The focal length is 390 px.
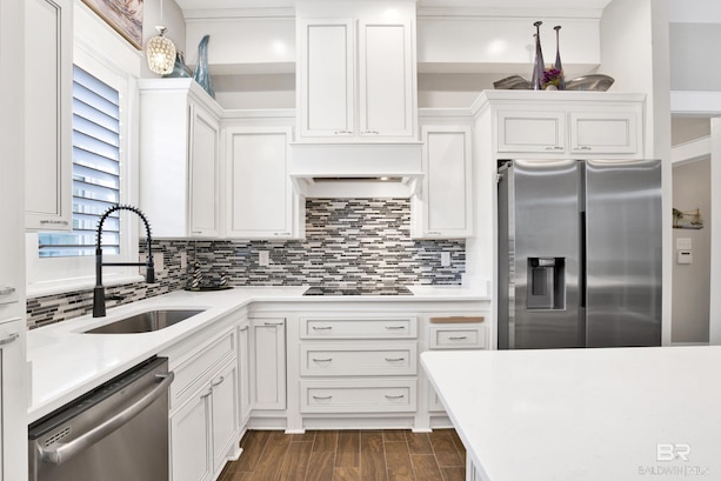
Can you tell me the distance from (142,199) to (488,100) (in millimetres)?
2216

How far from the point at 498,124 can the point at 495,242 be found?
761 millimetres

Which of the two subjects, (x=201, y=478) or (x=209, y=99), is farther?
(x=209, y=99)

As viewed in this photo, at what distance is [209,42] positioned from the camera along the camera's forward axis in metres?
2.84

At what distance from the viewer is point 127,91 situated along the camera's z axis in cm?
221

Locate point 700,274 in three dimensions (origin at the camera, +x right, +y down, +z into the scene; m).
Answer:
(3.58, 0.36, 4.07)

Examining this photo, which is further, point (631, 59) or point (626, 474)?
point (631, 59)

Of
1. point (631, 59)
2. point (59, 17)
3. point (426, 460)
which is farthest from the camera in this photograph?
point (631, 59)

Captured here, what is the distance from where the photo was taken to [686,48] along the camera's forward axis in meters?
2.64

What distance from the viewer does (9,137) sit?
67 centimetres

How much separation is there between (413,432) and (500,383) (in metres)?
1.80

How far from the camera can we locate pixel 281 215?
2775mm

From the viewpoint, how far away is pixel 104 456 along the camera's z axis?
106cm

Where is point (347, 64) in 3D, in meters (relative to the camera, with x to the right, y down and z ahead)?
(-0.09, -1.19, 2.61)

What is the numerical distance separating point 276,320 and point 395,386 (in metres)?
0.88

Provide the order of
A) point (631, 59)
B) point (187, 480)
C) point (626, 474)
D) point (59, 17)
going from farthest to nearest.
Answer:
point (631, 59) → point (187, 480) → point (59, 17) → point (626, 474)

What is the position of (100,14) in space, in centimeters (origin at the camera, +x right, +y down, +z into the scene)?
(-129, -112, 192)

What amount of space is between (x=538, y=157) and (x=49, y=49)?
2.48 metres

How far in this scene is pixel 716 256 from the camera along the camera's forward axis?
2.65 metres

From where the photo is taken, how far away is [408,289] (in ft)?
9.25

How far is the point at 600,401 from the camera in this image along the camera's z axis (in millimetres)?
819

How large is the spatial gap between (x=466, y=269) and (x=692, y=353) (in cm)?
184

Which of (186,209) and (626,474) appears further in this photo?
(186,209)
